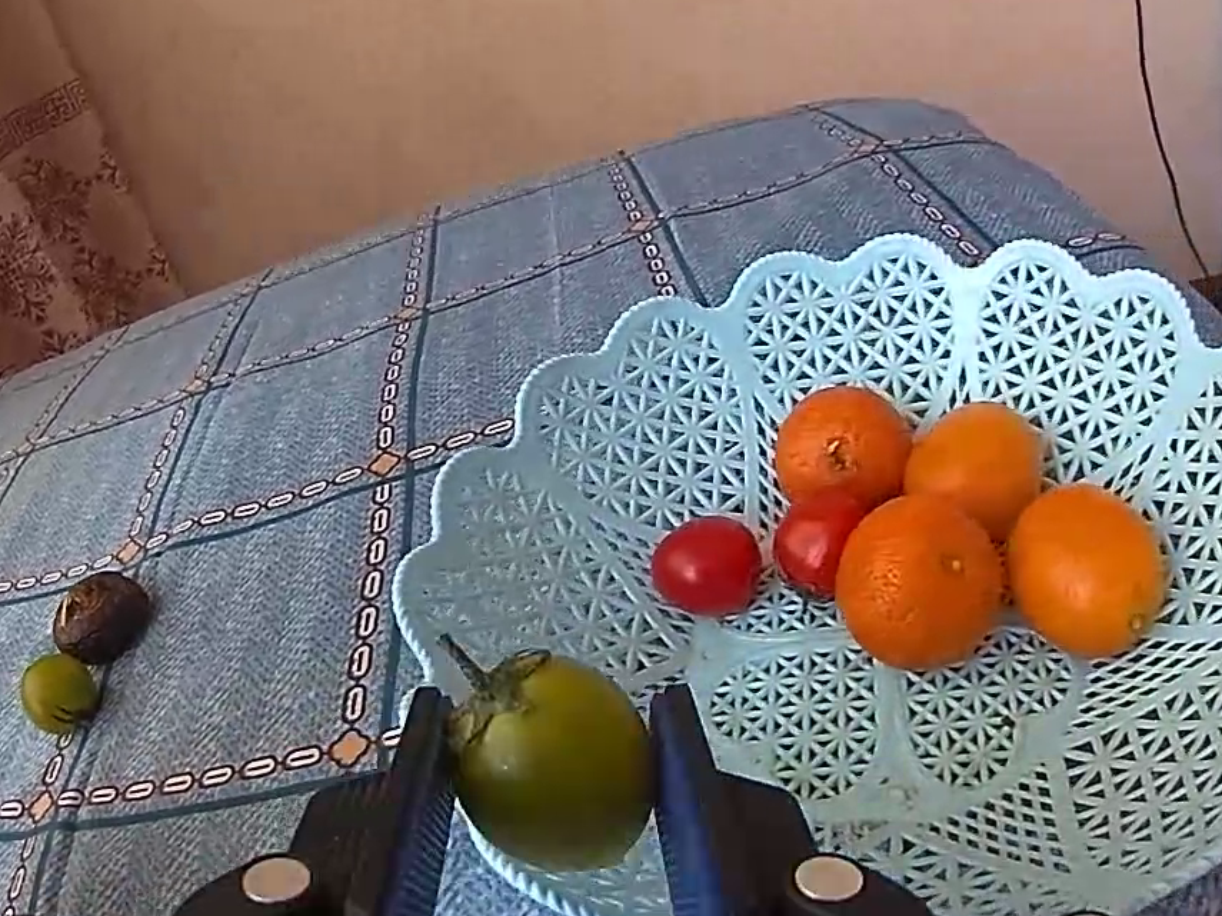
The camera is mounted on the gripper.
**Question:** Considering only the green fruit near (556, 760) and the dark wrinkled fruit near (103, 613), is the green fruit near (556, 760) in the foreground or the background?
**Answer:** the foreground

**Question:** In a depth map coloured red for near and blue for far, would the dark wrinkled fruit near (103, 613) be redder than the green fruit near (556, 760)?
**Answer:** no

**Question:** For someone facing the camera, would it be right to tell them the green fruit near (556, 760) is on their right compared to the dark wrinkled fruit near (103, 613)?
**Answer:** no

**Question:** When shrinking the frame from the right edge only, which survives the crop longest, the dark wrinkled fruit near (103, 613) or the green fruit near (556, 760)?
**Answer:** the dark wrinkled fruit

